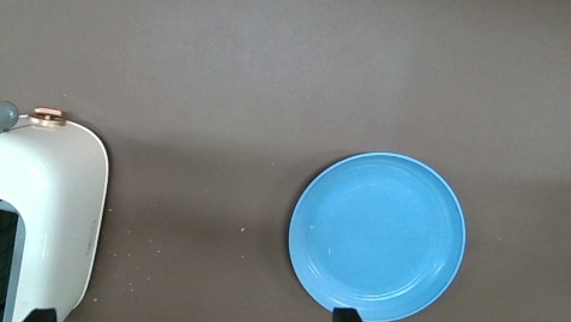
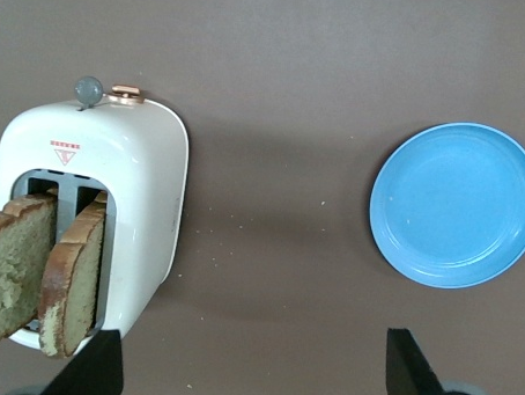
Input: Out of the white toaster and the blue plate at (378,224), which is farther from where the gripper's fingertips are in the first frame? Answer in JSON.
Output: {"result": "blue plate"}
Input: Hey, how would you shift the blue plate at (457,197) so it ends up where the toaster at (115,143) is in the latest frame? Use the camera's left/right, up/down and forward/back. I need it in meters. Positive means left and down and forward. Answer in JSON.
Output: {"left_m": 0.341, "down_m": -0.055, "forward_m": -0.169}
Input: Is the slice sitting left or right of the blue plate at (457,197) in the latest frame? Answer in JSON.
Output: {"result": "left"}
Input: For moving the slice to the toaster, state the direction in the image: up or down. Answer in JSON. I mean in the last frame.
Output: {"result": "up"}
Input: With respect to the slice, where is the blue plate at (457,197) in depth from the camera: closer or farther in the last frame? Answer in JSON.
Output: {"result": "farther"}
